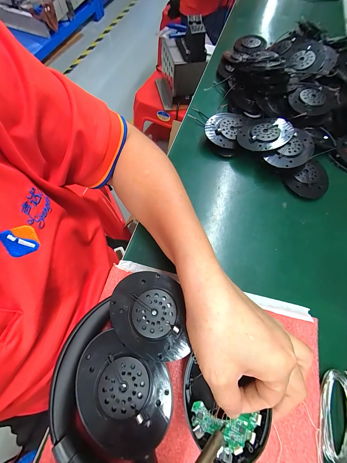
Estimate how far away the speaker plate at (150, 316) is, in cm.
18.0
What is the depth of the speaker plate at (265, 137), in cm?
29.5
